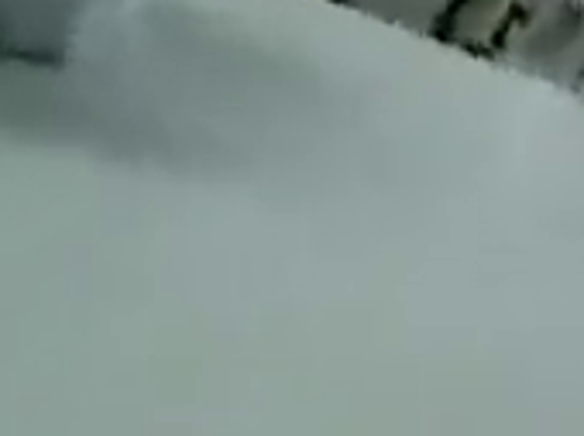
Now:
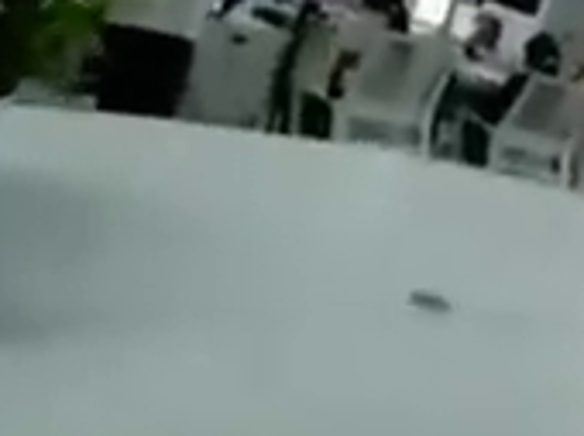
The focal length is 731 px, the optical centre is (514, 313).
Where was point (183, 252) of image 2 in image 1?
[361, 121]
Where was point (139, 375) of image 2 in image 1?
[300, 223]
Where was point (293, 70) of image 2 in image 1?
[459, 15]
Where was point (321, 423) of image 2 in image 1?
[514, 328]
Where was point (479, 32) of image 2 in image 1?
out of view
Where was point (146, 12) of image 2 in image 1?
out of view
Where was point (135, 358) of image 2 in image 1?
[298, 205]
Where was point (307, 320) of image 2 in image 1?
[497, 220]
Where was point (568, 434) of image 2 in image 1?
out of view
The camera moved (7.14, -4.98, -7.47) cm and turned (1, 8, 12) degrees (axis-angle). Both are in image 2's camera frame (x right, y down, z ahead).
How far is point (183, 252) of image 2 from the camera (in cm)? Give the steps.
Match in image 1: (361, 121)
Lens distortion: too large to triangulate
Estimated depth ≈ 59.1 cm
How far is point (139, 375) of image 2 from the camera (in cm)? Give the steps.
Match in image 1: (300, 223)
Lens distortion: too large to triangulate
Estimated depth ≈ 41.0 cm
